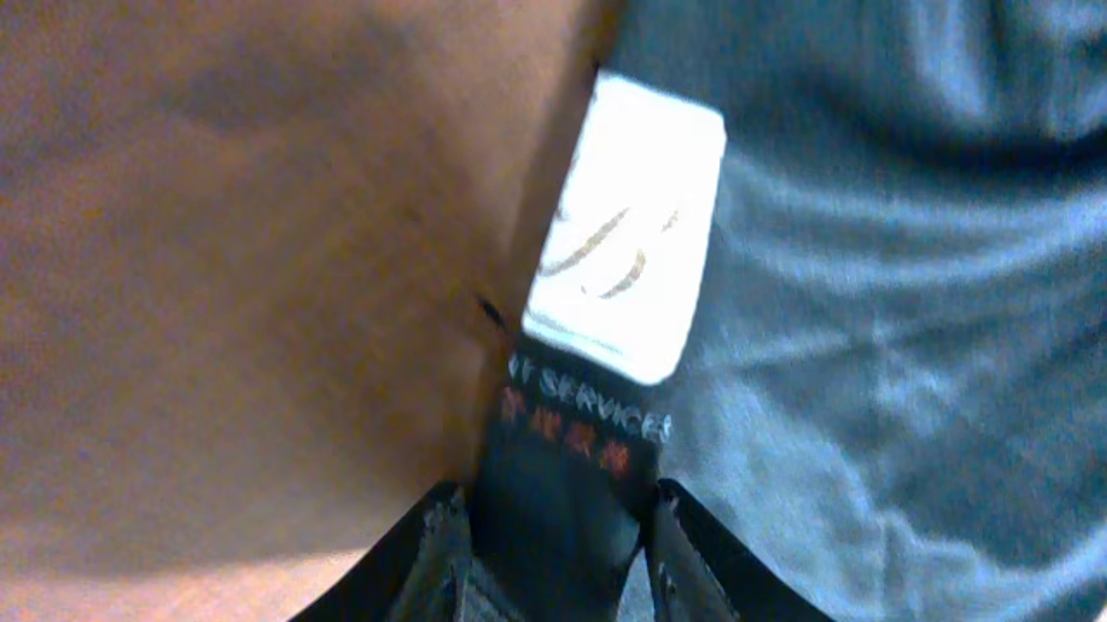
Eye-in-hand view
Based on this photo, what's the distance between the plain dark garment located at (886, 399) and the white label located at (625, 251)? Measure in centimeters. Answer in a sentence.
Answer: The straight-line distance between the plain dark garment located at (886, 399) and the white label located at (625, 251) is 6.1 centimeters.
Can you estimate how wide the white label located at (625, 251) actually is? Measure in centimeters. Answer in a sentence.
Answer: The span of the white label located at (625, 251) from edge to edge is 2.3 centimeters.
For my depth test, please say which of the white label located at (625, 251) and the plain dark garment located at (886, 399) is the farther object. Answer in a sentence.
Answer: Between the plain dark garment located at (886, 399) and the white label located at (625, 251), the one that lies farther from the camera is the plain dark garment.
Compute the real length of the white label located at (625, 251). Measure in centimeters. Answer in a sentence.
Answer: Physically, the white label located at (625, 251) is about 3.8 centimeters in length.
